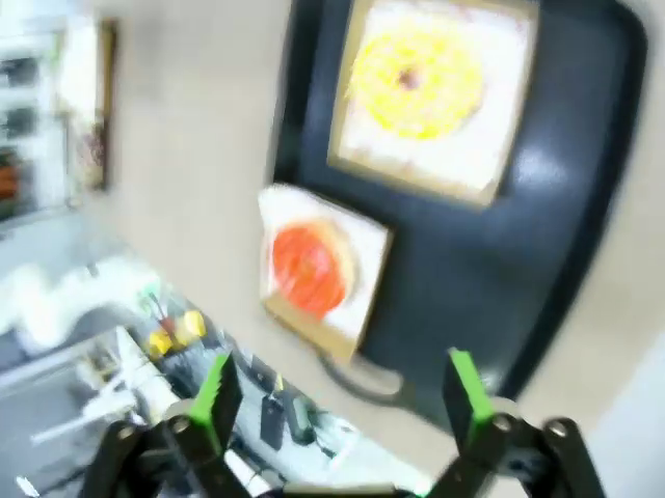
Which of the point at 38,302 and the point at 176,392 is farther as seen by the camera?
the point at 176,392

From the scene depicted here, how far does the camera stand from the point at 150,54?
1.613 feet

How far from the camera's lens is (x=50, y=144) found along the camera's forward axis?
2.97 metres

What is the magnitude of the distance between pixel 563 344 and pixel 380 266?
0.547 feet

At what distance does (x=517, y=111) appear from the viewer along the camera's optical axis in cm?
21.5

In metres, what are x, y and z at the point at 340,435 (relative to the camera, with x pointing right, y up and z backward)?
(0.013, -0.333, -0.653)

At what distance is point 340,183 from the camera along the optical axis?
1.120 ft

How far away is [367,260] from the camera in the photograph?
0.32 m

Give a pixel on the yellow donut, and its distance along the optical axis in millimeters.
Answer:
(416, 82), 241 millimeters

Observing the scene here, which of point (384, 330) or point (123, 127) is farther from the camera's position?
point (123, 127)

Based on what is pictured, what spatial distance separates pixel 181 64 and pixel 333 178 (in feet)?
1.00

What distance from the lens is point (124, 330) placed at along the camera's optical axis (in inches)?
46.01

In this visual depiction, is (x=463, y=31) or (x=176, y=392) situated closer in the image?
(x=463, y=31)

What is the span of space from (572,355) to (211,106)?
47.3cm

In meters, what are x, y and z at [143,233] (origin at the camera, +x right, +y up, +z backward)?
(-0.357, 0.044, -0.650)

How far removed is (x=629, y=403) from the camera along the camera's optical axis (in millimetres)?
228

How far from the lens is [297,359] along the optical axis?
0.46 m

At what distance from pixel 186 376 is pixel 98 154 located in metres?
0.66
